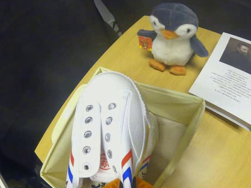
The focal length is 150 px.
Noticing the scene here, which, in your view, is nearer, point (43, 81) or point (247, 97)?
point (247, 97)

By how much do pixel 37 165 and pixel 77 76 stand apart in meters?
0.773

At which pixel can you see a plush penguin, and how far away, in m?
(172, 37), 0.278 m

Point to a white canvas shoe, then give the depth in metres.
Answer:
[105, 128], 0.126 metres

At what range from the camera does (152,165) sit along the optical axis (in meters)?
0.303

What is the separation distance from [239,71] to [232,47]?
0.318 ft

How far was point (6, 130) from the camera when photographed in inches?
27.28

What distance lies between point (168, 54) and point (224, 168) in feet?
1.136

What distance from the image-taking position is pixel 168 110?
0.917 ft

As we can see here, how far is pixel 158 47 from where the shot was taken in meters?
0.357

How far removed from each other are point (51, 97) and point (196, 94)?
2.762 ft

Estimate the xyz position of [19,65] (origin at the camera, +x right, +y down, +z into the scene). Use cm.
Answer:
(-53.5, -19.4, 61.3)

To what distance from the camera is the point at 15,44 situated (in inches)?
21.06

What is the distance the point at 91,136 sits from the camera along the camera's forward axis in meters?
0.123

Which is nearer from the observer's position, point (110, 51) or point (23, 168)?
point (110, 51)

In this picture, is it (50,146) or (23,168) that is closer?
(50,146)

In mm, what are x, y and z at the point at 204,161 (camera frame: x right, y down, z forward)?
(186, 169, 276)

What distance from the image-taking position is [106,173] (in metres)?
0.119

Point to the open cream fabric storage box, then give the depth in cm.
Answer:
[182,107], 23.1 cm

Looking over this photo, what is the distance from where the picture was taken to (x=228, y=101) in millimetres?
250
